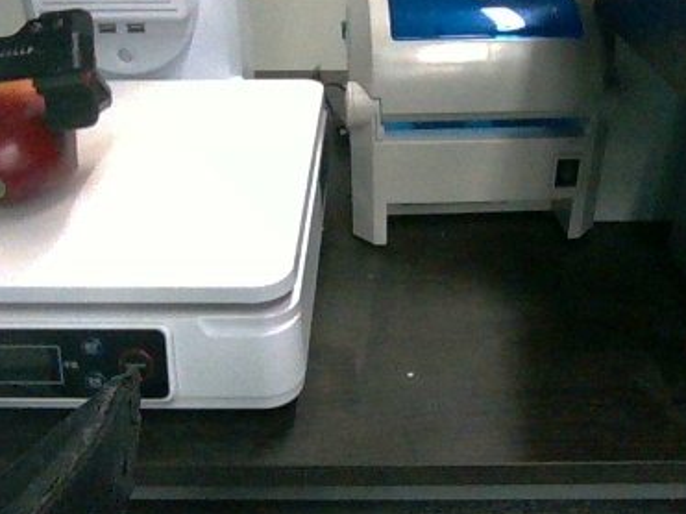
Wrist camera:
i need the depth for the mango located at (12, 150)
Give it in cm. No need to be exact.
Approximately 37 cm.
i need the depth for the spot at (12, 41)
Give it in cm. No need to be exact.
Approximately 35 cm.
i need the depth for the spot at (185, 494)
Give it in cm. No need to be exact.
Approximately 38 cm.
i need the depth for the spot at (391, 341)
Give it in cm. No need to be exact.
Approximately 45 cm.
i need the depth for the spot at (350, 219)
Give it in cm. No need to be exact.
Approximately 57 cm.
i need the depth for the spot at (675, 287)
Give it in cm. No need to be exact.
Approximately 48 cm.
